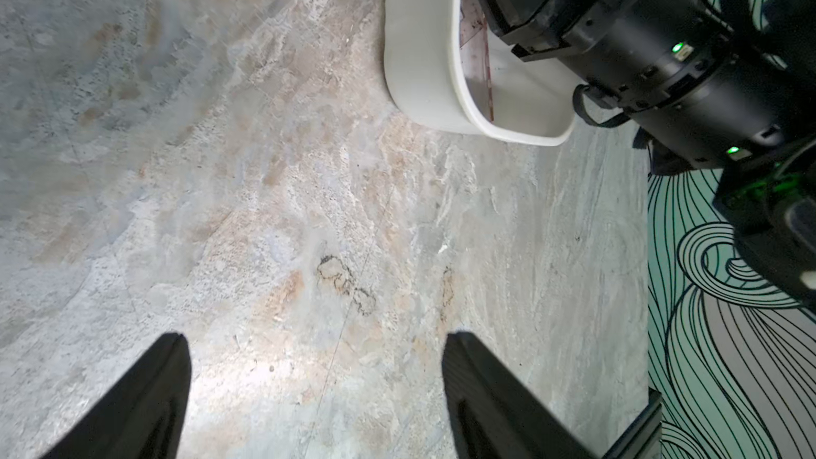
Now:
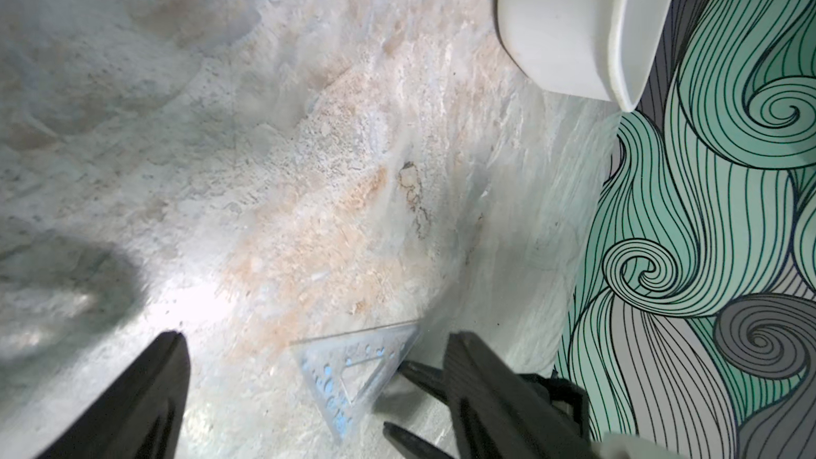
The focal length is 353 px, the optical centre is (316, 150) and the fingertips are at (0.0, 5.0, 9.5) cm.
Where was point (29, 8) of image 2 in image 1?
out of view
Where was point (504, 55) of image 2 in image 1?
[418, 124]
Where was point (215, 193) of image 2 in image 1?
[125, 348]
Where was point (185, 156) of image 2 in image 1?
[93, 331]
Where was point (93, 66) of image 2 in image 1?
[9, 300]
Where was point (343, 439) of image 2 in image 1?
out of view
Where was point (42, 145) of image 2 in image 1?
out of view
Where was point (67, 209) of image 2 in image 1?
[9, 395]
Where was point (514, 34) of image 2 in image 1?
[410, 112]
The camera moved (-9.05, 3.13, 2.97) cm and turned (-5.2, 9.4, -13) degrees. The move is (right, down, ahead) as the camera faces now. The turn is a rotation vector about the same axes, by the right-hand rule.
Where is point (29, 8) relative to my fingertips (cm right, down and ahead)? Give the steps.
Same point in image 1: out of view, so can't triangulate
Depth by eye ≈ 7.6 cm
Right of the camera ≈ -6.2 cm
Down from the camera ≈ -2.9 cm
Offset = (right, down, depth) − fingertips = (-6.2, -2.9, 7.6) − (0.0, 5.0, 9.5) = (-6.2, -7.9, -1.9) cm
Would closing now pinch that exact spot? no
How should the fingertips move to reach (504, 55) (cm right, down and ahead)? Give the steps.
Same point in image 1: (418, 124)
Lens distortion: small
Without the rotation = (418, 124) rotated by (5.2, -9.4, 13) degrees = (365, 110)
Parallax in x = 365 − 504 = -139 px
Pixels from centre = 365 − 316 = 49 px
Depth = (focal length × move right − pixels from centre × move ahead) ÷ parallax = (353 × (-9.05) − 49 × 2.97) ÷ (-139) = (-3194.65 − 145.53) ÷ (-139) = -3340.18 ÷ (-139) = 24.0 cm
Right of the camera ≈ 12.9 cm
Down from the camera ≈ -6.1 cm
Offset = (right, down, depth) − fingertips = (12.9, -6.1, 24.0) − (0.0, 5.0, 9.5) = (12.9, -11.1, 14.5) cm
Would closing now pinch that exact spot? no
